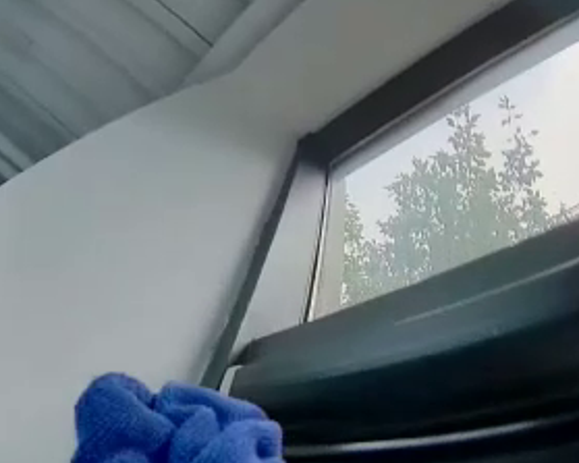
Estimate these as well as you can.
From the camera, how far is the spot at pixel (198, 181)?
46.3 cm

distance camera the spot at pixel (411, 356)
15.9 cm

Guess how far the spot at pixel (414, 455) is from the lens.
14.2 cm

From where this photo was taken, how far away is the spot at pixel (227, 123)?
66.3 cm

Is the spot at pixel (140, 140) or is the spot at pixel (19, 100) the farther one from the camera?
The spot at pixel (19, 100)

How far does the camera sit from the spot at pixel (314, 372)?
18.5 cm

